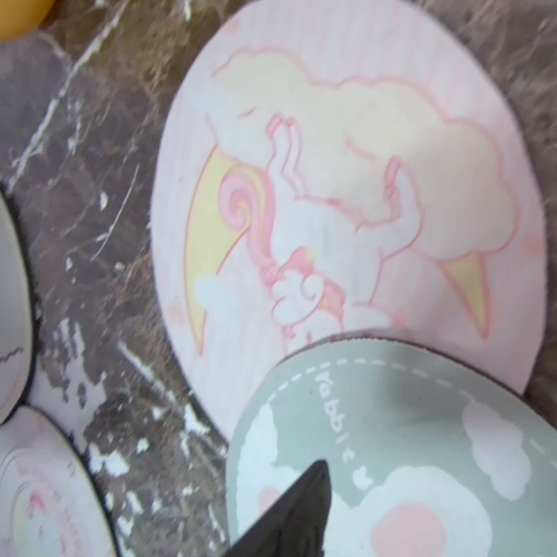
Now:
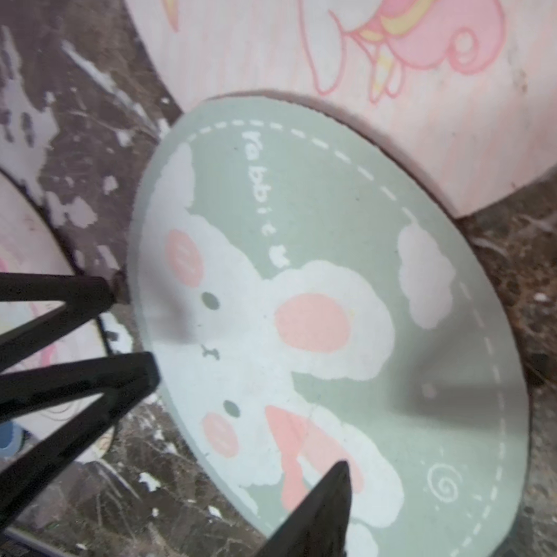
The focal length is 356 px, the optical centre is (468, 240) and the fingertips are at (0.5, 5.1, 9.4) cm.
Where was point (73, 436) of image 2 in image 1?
out of view
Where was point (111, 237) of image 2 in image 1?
[139, 486]
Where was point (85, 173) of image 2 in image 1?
[123, 433]
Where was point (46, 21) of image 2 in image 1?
[108, 326]
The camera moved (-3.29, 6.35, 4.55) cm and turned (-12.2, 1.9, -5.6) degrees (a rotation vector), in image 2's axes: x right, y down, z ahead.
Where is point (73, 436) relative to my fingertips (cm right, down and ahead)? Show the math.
Same point in image 1: out of view, so can't triangulate
Estimated depth ~ 11.8 cm
Right of the camera ~ -13.1 cm
Down from the camera ~ 6.1 cm
From the fingertips = (right, down, depth) - fingertips = (-13.1, 6.1, 11.8) - (0.5, 5.1, 9.4) = (-13.6, 1.0, 2.4) cm
Between the fingers? no
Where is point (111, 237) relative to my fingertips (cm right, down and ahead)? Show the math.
Same point in image 1: (139, 486)
Lens distortion: small, but non-square pixels can throw off triangulation
Estimated depth ~ 15.8 cm
Right of the camera = (x - centre x) * depth / focal length = (111 - 468) * 15.8 / 356 = -15.8 cm
Down from the camera = (y - centre y) * depth / focal length = (237 - 240) * 15.8 / 356 = -0.1 cm
From the fingertips = (right, down, depth) - fingertips = (-15.8, -0.1, 15.8) - (0.5, 5.1, 9.4) = (-16.3, -5.2, 6.4) cm
Between the fingers? no
